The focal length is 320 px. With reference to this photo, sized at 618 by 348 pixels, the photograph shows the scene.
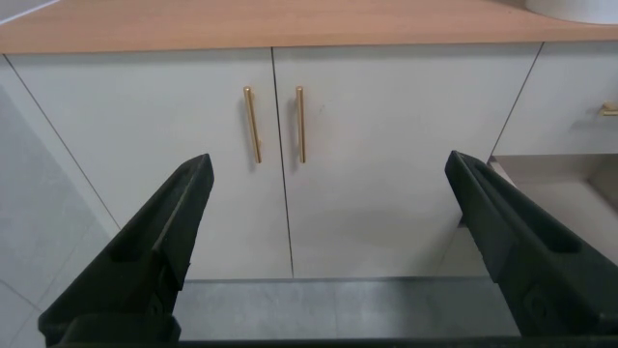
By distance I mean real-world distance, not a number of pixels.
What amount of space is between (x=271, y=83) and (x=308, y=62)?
0.222 ft

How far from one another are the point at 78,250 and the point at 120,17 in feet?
1.461

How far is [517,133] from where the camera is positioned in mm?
593

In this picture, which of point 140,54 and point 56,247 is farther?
point 56,247

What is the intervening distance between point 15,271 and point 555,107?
3.143ft

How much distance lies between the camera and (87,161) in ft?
1.998

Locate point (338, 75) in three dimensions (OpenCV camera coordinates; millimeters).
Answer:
(49, -161, 505)

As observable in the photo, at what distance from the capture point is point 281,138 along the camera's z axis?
1.905ft

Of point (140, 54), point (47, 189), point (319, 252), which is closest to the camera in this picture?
point (140, 54)

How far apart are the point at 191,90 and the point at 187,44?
0.240ft

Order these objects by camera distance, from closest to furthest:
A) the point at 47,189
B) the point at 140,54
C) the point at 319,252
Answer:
the point at 140,54 < the point at 47,189 < the point at 319,252

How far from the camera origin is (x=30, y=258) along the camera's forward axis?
53.8 centimetres

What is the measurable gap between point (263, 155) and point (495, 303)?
804 mm

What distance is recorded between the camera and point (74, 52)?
47.2 centimetres

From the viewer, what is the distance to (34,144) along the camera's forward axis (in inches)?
21.03

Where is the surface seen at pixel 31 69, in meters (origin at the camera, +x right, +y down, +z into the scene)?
(-0.429, -0.168, 0.493)

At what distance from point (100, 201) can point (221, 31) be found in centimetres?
44.8

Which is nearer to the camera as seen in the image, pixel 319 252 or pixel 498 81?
pixel 498 81

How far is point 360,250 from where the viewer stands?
0.820m

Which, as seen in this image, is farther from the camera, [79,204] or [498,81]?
[79,204]

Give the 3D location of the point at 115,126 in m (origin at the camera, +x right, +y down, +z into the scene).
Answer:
(-0.338, -0.090, 0.557)

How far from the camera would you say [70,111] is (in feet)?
1.769

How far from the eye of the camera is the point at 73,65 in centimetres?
48.7
